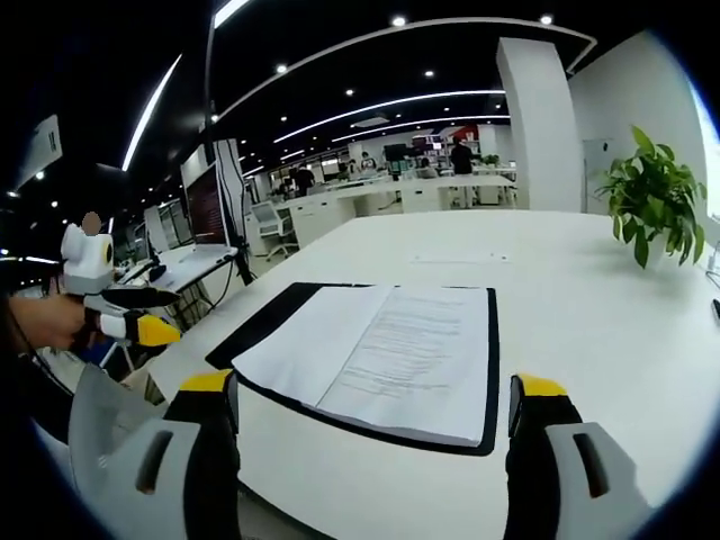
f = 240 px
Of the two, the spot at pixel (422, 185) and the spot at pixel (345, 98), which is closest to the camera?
the spot at pixel (422, 185)
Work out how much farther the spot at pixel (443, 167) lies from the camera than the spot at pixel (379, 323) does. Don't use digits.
three hundred ninety-six centimetres
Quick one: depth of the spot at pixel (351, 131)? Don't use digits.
five hundred forty-four centimetres
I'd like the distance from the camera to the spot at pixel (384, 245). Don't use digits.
seventy-five centimetres
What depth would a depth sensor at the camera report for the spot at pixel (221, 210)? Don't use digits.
fifty centimetres
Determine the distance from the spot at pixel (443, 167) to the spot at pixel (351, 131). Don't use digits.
two hundred seventy-eight centimetres
